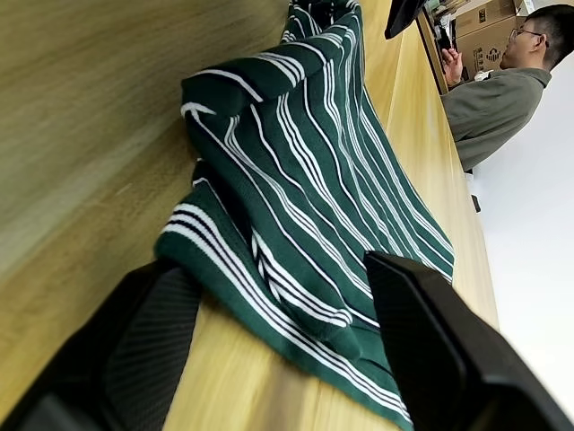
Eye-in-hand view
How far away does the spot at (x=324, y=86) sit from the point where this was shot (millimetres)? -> about 178 millimetres
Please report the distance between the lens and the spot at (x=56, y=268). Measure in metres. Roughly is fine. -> about 0.07 metres
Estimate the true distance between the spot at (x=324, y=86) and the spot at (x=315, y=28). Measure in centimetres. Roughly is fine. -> about 7 centimetres
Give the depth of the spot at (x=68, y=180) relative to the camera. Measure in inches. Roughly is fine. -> about 3 inches
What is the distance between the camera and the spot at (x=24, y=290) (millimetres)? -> about 65 millimetres
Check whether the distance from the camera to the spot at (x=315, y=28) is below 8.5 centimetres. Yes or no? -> no
